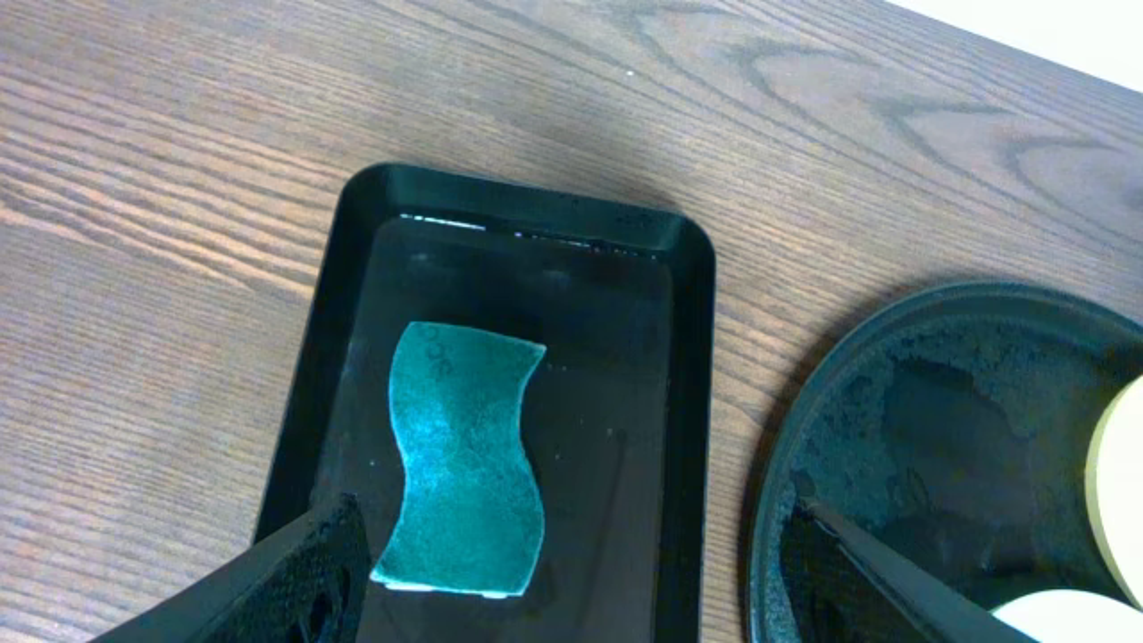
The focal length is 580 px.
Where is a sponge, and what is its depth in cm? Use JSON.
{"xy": [461, 551], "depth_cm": 24.7}
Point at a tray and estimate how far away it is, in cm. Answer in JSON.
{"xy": [565, 270], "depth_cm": 32.2}
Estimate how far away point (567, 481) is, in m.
0.290
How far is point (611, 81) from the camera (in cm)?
36.8
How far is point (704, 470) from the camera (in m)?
0.278
